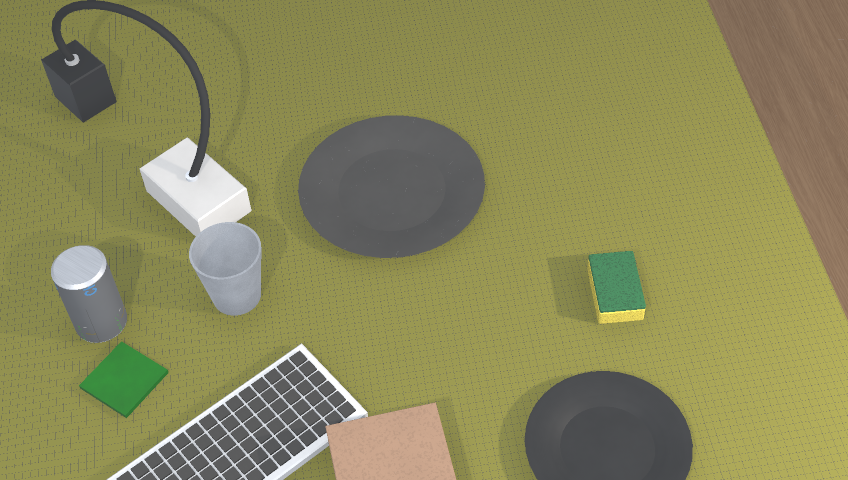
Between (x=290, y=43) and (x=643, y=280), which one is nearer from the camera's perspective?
(x=643, y=280)

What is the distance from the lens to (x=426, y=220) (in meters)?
1.69

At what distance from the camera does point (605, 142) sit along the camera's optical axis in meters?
1.77

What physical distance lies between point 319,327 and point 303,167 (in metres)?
0.26

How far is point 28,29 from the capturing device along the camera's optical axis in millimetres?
1952

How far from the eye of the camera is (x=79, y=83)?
5.821 ft

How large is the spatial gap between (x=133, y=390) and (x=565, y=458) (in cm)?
52.5

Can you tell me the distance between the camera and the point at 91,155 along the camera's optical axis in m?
1.79

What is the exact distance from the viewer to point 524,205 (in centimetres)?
170.3

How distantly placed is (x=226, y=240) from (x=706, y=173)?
652 millimetres

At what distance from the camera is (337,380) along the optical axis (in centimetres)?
154.5

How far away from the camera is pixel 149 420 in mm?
1519

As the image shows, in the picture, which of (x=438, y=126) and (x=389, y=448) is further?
(x=438, y=126)

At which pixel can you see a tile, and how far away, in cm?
[123,379], 154.8 cm

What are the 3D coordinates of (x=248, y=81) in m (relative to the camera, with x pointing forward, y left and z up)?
(1.866, 0.258, 0.233)

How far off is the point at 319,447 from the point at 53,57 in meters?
0.72

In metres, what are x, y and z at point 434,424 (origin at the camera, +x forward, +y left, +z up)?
(1.440, -0.012, -0.209)

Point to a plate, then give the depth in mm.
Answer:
[607, 431], 1484 mm

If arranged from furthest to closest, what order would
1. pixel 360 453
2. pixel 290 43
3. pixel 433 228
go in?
pixel 290 43 → pixel 433 228 → pixel 360 453
